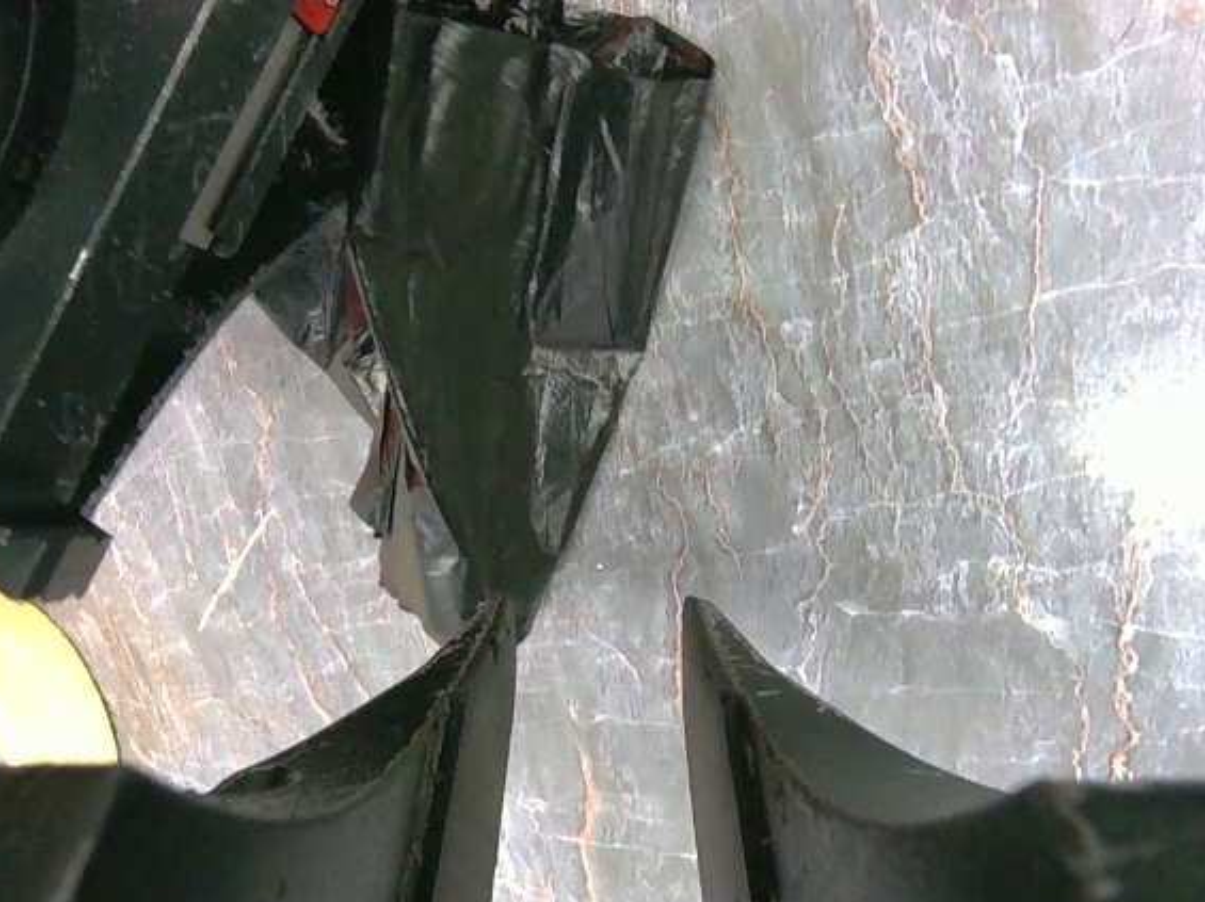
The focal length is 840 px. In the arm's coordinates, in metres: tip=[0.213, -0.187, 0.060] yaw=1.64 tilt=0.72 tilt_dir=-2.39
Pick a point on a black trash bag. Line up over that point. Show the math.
Black trash bag: at (493, 265)
Where the gripper would land: (701, 540)
Offset right in the image: about -0.034 m
Offset up in the image: about 0.060 m
Image right, in the arm's axes = (cos(yaw), sin(yaw)) = (cos(1.64), sin(1.64)) = (-0.069, 0.998)
Image up, in the arm's axes = (-sin(yaw), cos(yaw)) = (-0.998, -0.069)
Move = offset right * image right + offset up * image up = -0.034 * (-0.069, 0.998) + 0.060 * (-0.998, -0.069) = (-0.058, -0.038) m
New position = tip + move = (0.213, -0.187) + (-0.058, -0.038) = (0.155, -0.225) m
Distance to move = sqrt((-0.058)^2 + (-0.038)^2) = 0.069 m
Lined up before moving (within 0.02 m)? 0.069 >= 0.02, so no
